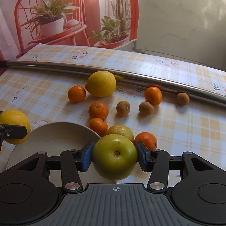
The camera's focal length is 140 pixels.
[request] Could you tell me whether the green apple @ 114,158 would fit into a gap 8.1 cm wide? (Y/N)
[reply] Y
